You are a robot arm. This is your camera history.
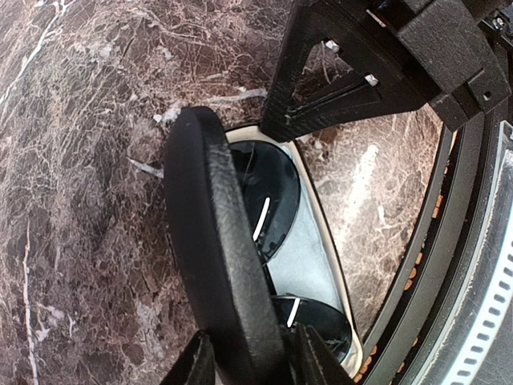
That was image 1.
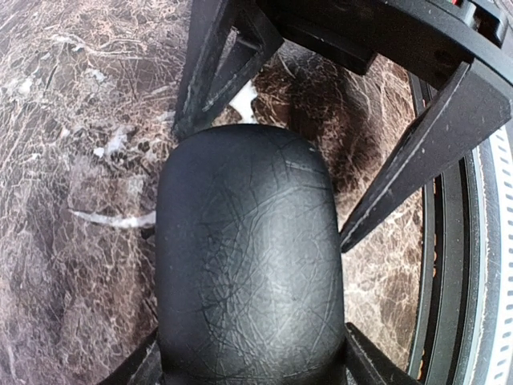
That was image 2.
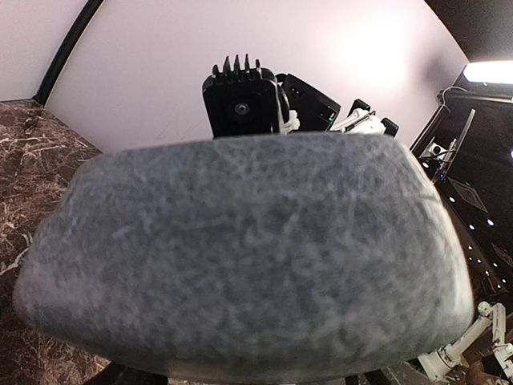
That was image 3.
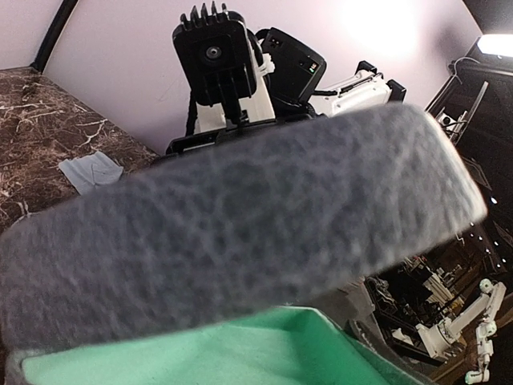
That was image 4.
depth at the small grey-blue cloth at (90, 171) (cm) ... 42.8
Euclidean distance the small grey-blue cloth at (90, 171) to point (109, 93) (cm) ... 33.8
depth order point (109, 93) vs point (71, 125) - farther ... point (109, 93)
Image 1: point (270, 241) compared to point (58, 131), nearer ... point (270, 241)
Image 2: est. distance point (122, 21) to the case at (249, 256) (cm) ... 16.3
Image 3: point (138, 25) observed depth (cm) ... 60.8
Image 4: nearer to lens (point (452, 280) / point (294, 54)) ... point (294, 54)
